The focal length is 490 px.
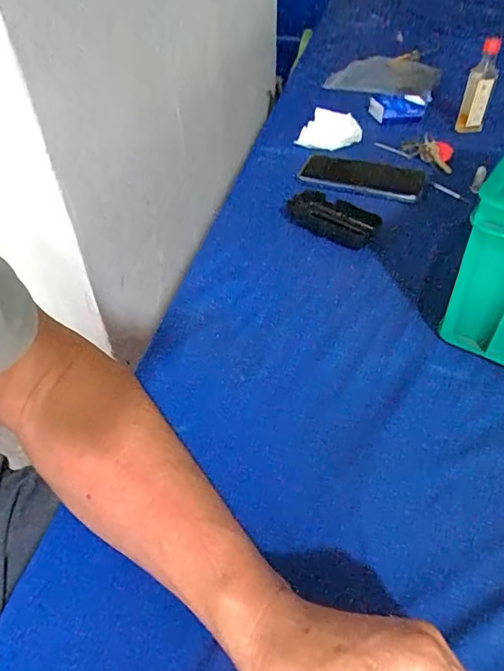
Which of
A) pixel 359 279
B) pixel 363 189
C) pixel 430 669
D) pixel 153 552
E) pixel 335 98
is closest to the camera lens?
pixel 430 669

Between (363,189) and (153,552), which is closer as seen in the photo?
(153,552)

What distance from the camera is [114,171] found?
872mm

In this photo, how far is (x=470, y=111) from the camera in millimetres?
763

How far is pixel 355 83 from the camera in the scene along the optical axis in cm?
90.7

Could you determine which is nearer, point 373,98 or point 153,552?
point 153,552

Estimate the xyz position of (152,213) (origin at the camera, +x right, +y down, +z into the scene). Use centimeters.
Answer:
(-19.5, -23.8, 101.4)

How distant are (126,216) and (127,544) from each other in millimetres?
765

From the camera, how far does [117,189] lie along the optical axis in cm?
90.0

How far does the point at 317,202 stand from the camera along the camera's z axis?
60.6 centimetres

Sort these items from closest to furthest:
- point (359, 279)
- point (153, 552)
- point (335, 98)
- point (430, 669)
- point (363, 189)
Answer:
point (430, 669), point (153, 552), point (359, 279), point (363, 189), point (335, 98)

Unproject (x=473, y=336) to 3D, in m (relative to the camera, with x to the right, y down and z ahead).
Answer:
(0.197, 0.002, 0.432)

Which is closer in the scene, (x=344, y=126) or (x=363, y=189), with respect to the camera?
(x=363, y=189)

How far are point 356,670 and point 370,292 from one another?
39.2 cm

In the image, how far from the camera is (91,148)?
0.820m

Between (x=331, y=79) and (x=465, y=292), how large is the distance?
0.670 metres

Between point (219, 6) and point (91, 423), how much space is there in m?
1.180

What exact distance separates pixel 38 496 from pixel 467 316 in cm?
42.1

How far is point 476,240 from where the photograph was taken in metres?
0.377

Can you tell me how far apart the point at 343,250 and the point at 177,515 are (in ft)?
1.245

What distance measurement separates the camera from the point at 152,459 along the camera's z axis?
30.3 cm

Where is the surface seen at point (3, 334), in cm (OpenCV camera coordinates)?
(-13.8, 0.0, 28.3)

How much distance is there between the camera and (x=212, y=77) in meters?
1.317
